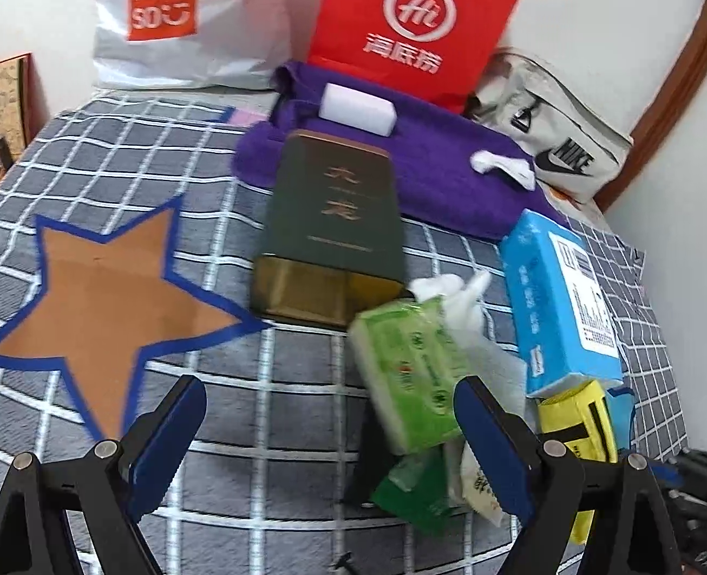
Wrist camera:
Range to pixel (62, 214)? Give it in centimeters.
About 17.5 cm
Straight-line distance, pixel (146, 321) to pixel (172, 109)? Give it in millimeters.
About 245 mm
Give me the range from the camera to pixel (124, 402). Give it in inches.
About 5.4 in
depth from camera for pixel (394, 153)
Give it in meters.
About 0.339 m
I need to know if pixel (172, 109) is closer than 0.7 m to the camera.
Yep
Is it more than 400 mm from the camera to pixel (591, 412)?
Nope
